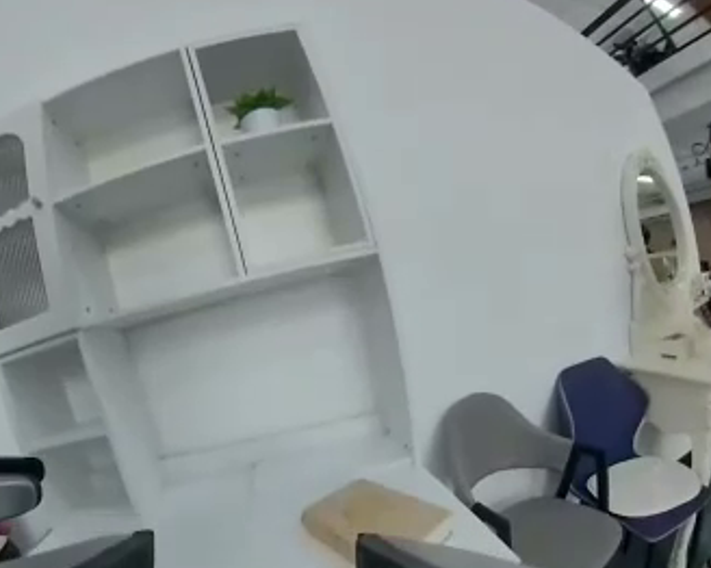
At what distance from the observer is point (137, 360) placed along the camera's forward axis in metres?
0.791

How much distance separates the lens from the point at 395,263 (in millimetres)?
1024

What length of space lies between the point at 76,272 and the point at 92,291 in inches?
2.80

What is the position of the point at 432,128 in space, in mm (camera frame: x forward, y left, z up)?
(1124, -263, 508)

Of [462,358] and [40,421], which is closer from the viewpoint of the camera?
[40,421]

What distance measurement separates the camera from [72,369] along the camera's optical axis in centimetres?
72.2

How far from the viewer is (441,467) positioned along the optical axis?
3.271 feet

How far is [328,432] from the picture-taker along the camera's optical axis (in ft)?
2.944

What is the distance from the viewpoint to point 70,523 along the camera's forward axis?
47.6 cm

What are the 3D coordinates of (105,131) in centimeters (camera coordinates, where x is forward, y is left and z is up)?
(82.3, 70.9, 52.8)

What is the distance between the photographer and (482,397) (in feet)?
3.469

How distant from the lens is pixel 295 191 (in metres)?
0.974

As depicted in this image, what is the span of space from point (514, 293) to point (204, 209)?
1.010 meters

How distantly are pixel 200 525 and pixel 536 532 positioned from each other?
3.164ft

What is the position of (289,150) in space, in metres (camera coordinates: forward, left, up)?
(0.837, 0.152, 0.342)

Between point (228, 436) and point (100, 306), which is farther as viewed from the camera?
point (228, 436)

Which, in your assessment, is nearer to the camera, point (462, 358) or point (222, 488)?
point (222, 488)

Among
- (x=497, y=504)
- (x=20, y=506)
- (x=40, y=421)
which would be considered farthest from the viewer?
(x=497, y=504)

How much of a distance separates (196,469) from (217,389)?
26.2 centimetres

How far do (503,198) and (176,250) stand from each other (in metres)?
1.061

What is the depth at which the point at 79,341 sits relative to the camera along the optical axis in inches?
21.71

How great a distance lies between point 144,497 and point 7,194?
0.874 m

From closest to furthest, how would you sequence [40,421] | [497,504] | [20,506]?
[20,506] < [40,421] < [497,504]
